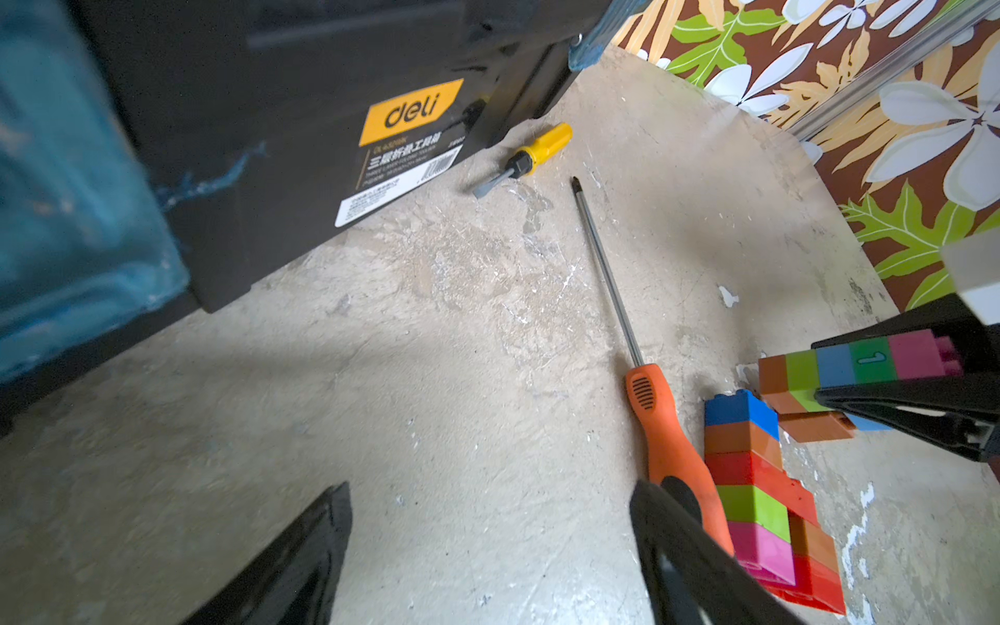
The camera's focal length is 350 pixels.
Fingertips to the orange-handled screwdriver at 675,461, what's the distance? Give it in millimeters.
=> 143mm
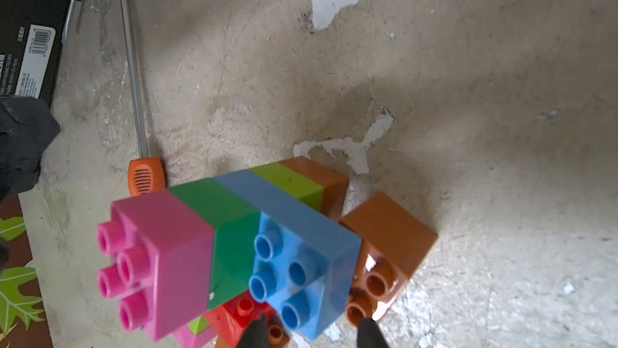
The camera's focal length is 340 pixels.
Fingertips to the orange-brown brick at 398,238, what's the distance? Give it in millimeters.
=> 54mm
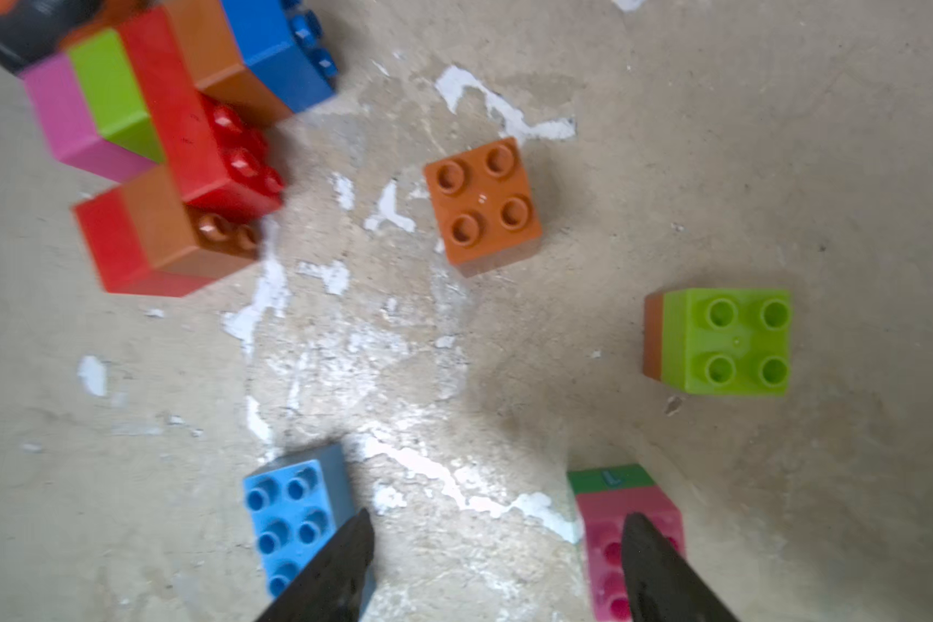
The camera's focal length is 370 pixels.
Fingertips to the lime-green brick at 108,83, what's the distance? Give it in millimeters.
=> 192mm
